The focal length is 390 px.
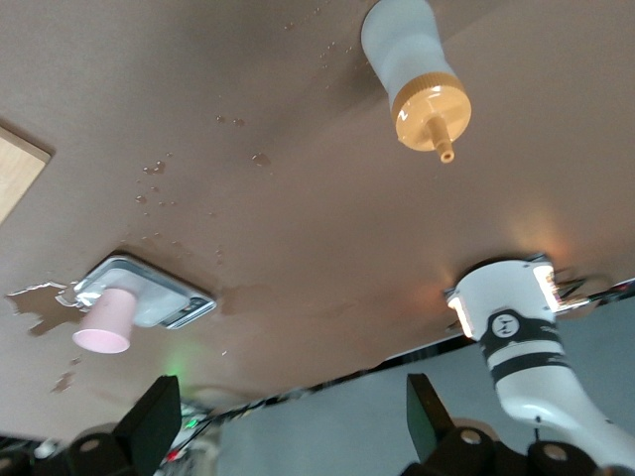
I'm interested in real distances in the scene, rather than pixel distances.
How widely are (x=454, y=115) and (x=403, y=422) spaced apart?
1420 mm

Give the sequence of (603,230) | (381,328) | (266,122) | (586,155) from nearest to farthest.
1. (266,122)
2. (586,155)
3. (603,230)
4. (381,328)

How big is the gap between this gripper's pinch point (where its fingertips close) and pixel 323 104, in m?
0.342

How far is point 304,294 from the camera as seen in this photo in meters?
0.730

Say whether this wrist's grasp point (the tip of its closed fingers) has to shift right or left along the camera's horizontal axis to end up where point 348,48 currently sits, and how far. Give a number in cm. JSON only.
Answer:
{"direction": "right", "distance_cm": 4.0}

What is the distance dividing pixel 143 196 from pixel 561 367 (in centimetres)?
65.3

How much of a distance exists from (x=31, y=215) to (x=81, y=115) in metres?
0.216

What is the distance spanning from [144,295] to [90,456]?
602mm

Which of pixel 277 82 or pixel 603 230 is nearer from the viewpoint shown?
pixel 277 82

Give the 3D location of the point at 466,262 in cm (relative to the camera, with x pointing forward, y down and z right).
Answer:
(66.7, 4.0, 25.6)

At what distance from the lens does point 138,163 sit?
48.6cm

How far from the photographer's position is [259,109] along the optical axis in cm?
43.4

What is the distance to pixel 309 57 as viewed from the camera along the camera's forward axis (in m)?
0.391

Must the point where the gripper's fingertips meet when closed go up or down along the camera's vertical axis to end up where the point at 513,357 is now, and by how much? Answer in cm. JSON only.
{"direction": "down", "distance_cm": 11.7}

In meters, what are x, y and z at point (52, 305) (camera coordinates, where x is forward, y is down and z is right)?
(0.737, 0.129, -0.519)

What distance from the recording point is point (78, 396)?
3.673 ft

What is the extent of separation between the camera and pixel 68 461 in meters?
0.097

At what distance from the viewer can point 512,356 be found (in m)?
0.573

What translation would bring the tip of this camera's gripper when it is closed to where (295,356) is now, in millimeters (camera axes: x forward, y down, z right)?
(782, 228, -50)

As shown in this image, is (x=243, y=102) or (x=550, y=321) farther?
(x=550, y=321)

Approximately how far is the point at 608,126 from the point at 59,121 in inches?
25.70

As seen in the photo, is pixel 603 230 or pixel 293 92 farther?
pixel 603 230

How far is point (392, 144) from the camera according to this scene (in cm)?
47.6

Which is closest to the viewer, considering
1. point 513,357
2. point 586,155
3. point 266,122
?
point 266,122

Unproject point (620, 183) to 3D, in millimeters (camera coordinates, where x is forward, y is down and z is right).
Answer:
(537, -79, 424)

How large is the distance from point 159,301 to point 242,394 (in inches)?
23.36

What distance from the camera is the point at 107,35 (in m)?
0.369
